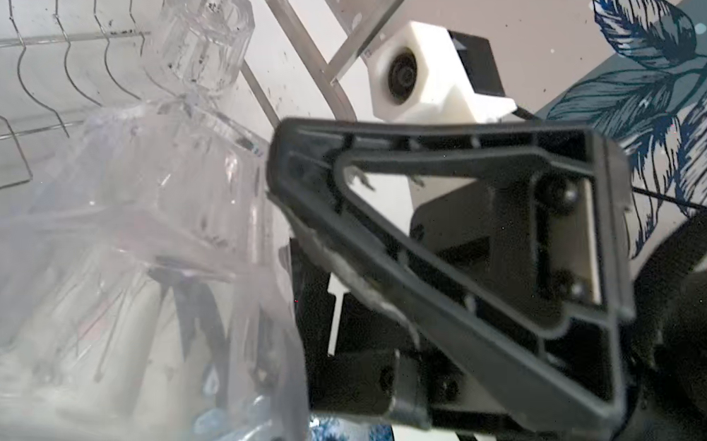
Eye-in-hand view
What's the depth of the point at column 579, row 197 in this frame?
4.5 inches from the camera.
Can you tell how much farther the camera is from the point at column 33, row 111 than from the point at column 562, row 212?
9.8 inches, approximately.
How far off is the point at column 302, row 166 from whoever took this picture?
I'd estimate 3.7 inches.
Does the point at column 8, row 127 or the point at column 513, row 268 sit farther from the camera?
The point at column 8, row 127.
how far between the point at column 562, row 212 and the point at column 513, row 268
Roughly 0.7 inches.
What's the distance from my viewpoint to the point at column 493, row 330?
Around 3.8 inches.
